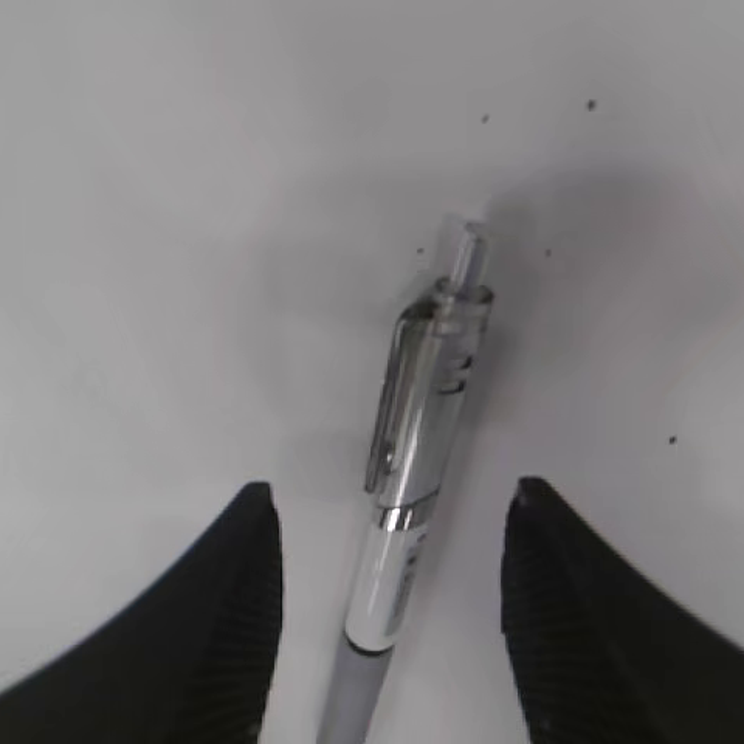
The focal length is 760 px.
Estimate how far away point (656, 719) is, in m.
0.062
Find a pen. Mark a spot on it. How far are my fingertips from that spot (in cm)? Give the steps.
Where the fingertips would meet: at (388, 503), depth ~ 12.1 cm
Pen: at (439, 334), depth ~ 13.4 cm
Ahead = object depth - fingertip depth = 13.4 - 12.1 = 1.3 cm
Right of the fingertips ~ 0.9 cm
Down from the fingertips ~ -2.7 cm
Distance = sqrt(ahead**2 + right**2 + down**2) = sqrt(1.3**2 + 0.9**2 + (-2.7)**2) = 3.1 cm
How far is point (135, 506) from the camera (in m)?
0.164
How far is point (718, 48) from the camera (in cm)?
12.2
